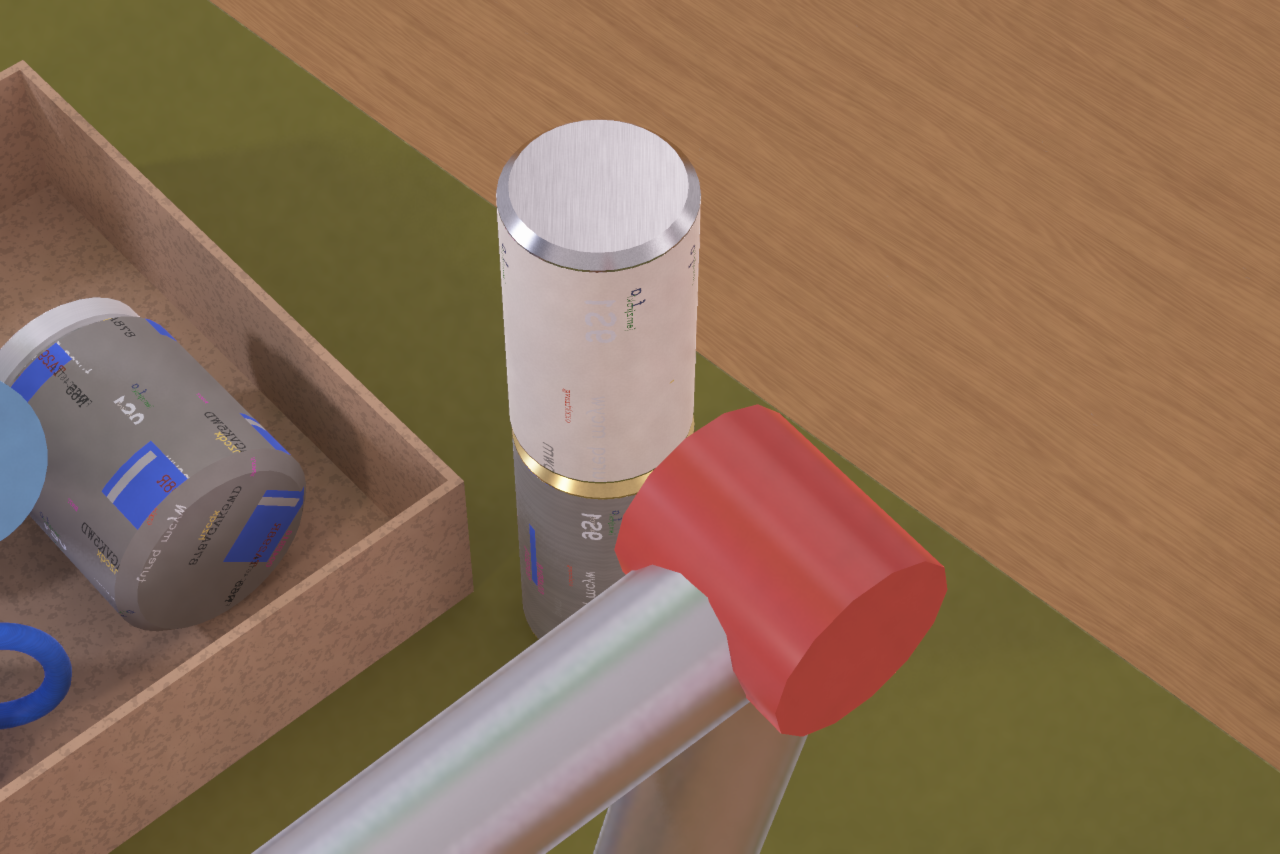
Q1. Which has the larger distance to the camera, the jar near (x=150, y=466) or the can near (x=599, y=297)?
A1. The jar.

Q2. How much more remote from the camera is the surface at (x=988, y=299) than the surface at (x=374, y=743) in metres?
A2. Approximately 1.004 meters.

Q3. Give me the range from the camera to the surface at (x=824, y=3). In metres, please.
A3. Approximately 2.160 meters.

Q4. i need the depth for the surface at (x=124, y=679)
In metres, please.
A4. Approximately 0.965 meters.

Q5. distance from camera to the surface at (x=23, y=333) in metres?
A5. Approximately 0.962 meters.

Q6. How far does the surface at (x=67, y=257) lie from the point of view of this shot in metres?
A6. Approximately 1.097 meters.

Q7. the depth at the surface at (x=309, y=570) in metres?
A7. Approximately 0.997 meters.

